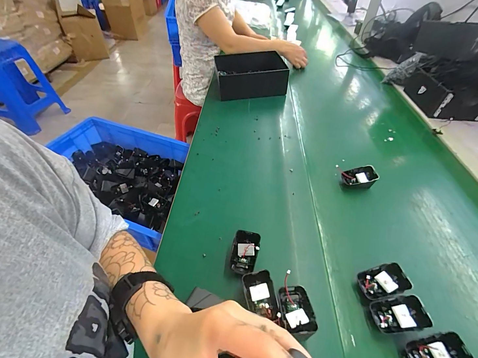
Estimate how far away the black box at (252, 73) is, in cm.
82.7
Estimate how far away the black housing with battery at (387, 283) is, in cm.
37.8
